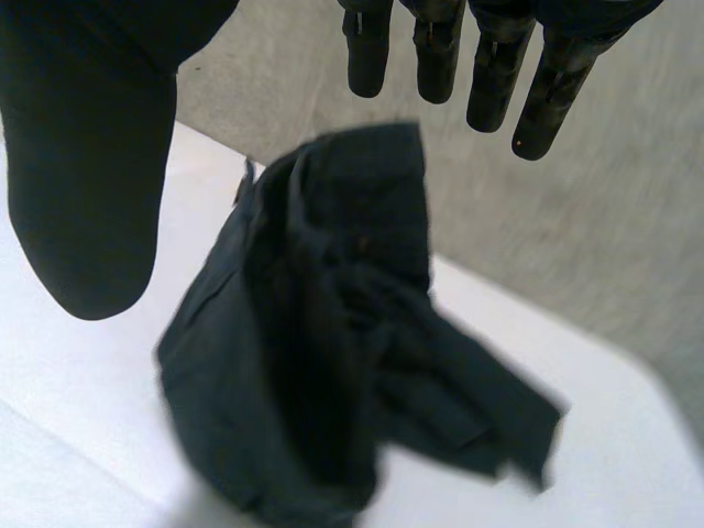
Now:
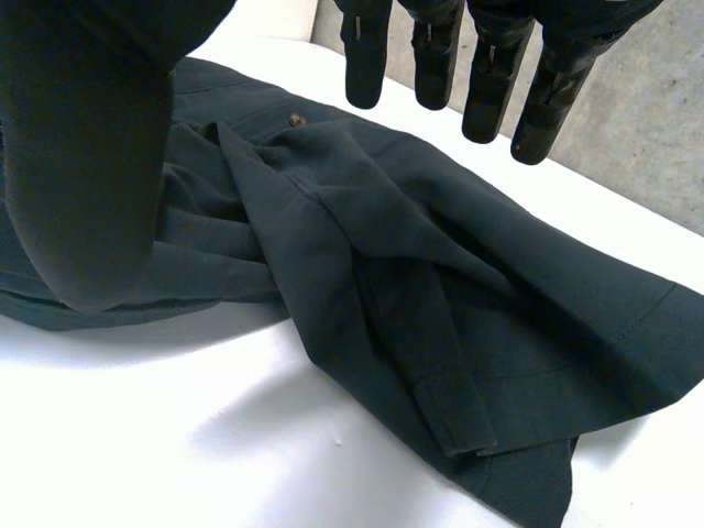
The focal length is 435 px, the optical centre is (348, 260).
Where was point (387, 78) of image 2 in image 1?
hidden
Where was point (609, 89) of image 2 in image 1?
[327, 117]
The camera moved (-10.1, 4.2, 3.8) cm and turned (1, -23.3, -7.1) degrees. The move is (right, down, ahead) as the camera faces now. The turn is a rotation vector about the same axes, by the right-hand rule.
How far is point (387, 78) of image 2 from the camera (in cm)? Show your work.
Match in image 1: hidden, so can't triangulate
Estimated depth ≈ 84.6 cm
